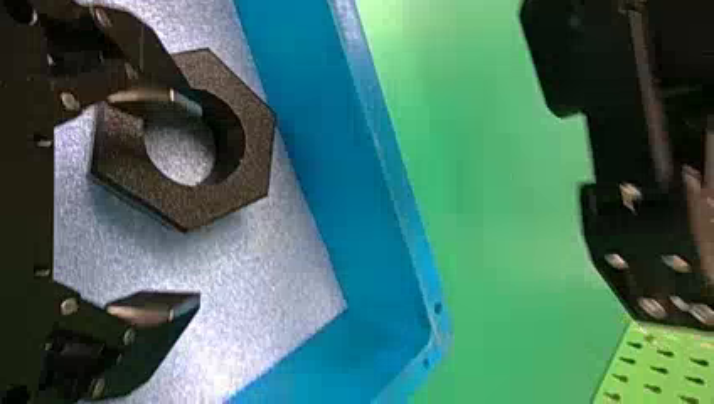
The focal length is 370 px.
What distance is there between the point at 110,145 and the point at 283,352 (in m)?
0.17

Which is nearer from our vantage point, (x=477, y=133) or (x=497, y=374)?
(x=477, y=133)

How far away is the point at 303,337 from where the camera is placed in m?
0.27

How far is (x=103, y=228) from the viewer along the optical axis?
0.20 m

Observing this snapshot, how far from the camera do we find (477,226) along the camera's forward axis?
433 millimetres

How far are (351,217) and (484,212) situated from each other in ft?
0.81

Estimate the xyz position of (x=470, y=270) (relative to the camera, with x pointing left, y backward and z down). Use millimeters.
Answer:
(-131, -425, 76)

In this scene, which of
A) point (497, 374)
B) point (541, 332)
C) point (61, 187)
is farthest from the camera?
point (541, 332)

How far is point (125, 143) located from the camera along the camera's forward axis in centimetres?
17.8

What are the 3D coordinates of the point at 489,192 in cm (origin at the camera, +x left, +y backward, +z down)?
(-16.1, -44.8, -1.6)

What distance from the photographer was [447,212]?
15.63 inches

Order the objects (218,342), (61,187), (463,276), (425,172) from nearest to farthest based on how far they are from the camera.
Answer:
(61,187) < (218,342) < (425,172) < (463,276)

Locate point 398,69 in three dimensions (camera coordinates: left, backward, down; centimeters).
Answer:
(-3.8, -35.0, -13.1)

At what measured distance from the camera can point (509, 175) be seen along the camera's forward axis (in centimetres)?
47.9

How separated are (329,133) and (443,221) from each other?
0.20m

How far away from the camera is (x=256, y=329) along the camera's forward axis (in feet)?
0.82

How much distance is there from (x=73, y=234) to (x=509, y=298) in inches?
18.39

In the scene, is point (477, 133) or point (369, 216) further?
point (477, 133)

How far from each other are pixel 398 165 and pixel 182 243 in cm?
14.1

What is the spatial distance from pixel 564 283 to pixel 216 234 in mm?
571

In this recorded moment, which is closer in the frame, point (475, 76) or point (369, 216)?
point (369, 216)

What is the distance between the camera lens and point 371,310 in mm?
274

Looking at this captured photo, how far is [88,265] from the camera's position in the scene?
0.628ft
